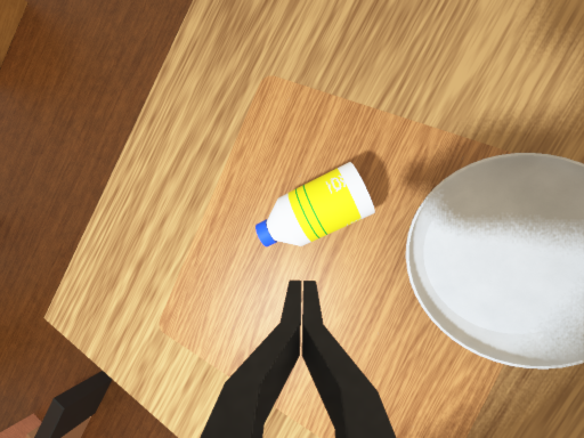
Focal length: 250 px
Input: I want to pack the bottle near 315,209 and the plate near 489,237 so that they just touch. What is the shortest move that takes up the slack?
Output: 40 mm
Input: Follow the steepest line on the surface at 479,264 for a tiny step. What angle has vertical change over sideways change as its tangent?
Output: 0°
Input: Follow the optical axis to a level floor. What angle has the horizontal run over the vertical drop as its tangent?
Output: 14°
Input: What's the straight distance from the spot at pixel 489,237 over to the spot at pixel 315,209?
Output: 191 mm
